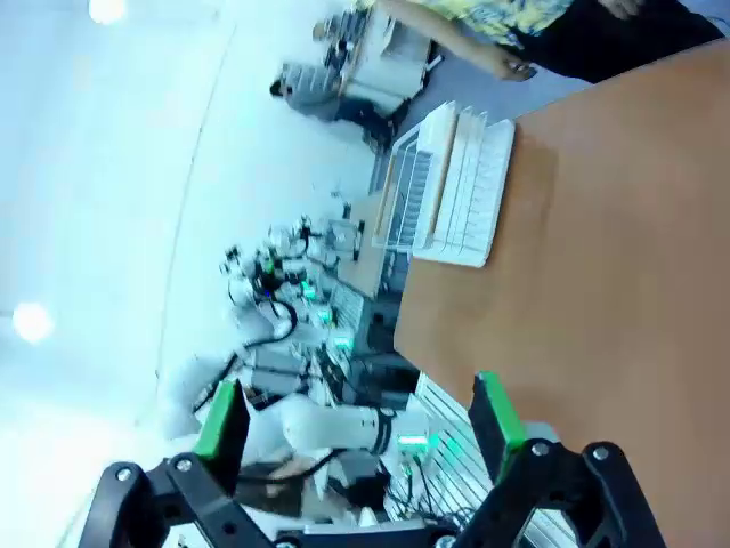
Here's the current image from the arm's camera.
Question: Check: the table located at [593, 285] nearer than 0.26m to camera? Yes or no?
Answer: no

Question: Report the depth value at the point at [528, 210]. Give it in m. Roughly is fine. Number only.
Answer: 0.7

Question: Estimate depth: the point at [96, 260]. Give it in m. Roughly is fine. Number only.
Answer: 4.6

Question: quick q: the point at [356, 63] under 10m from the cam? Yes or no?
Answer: yes

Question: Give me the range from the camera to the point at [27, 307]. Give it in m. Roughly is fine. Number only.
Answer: 4.2

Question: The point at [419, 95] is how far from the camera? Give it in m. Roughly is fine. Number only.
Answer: 5.0

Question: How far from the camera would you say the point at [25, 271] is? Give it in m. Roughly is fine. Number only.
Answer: 4.2

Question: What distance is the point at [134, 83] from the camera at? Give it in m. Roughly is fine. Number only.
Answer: 4.5

